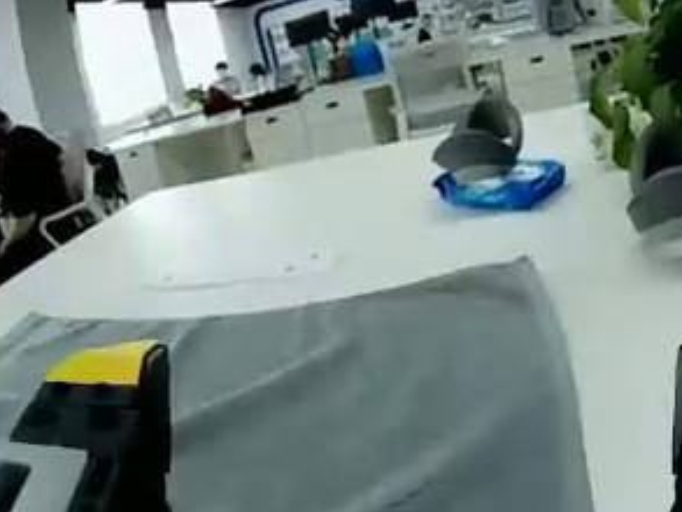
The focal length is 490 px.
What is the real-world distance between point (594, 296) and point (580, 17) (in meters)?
3.403

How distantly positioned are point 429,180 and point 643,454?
24.06 inches

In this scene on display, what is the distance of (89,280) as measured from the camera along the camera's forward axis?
0.756 meters

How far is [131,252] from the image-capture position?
33.51 inches

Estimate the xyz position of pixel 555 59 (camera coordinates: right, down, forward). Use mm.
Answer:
(1169, -1043, 2342)

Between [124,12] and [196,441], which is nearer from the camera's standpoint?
[196,441]

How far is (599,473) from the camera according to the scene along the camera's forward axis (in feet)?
0.736

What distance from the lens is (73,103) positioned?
4434mm

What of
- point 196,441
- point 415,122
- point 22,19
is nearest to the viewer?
point 196,441

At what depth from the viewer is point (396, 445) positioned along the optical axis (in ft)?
0.990

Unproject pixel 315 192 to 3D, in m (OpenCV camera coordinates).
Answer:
(-0.047, -0.117, 0.902)

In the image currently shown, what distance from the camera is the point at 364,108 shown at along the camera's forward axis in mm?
2744

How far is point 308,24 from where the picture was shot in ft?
17.691

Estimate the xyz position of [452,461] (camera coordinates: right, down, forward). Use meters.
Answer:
(0.061, 0.127, 0.274)

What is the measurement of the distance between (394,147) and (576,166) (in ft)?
1.623

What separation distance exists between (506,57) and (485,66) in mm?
149

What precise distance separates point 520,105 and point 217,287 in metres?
2.361

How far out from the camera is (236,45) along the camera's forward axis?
5.860 metres

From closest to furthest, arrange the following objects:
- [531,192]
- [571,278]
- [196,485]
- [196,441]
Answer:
[196,485], [196,441], [571,278], [531,192]

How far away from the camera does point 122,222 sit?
1.100m

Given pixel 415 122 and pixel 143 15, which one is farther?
pixel 143 15

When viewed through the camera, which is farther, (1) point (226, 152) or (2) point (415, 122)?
(1) point (226, 152)

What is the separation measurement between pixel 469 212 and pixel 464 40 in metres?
2.345
